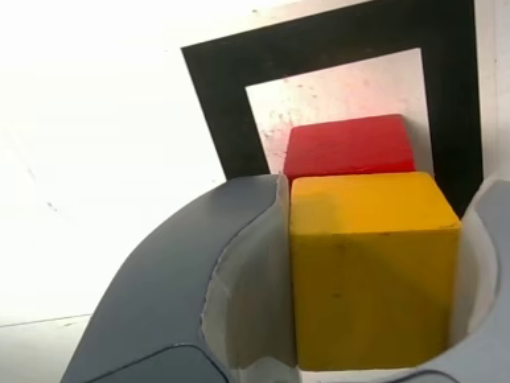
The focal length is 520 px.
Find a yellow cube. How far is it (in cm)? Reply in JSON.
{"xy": [371, 266], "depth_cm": 11.1}
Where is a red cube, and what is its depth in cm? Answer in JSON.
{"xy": [348, 148], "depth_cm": 16.5}
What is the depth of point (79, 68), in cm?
18.4
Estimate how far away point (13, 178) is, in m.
0.212
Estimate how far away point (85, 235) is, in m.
0.226
